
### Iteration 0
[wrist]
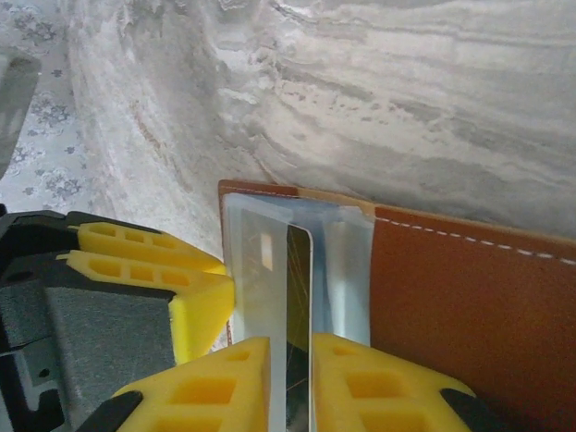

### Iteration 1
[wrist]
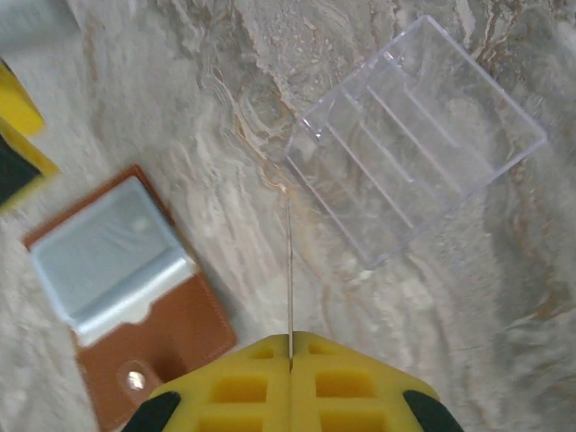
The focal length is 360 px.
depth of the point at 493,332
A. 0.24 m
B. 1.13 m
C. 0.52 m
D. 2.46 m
A

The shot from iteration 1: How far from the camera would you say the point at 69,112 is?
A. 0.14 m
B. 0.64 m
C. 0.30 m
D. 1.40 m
C

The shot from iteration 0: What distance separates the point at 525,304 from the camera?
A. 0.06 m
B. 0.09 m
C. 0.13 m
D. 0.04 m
A

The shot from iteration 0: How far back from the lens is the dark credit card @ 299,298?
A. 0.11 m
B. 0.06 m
A

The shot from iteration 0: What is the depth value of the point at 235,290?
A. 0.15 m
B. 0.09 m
A

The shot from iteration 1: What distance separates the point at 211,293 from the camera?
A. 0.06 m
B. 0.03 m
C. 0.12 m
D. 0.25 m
D

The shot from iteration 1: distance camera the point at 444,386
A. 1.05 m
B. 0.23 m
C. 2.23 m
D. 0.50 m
B

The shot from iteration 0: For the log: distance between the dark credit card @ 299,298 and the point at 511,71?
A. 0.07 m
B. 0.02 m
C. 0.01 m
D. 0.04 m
A

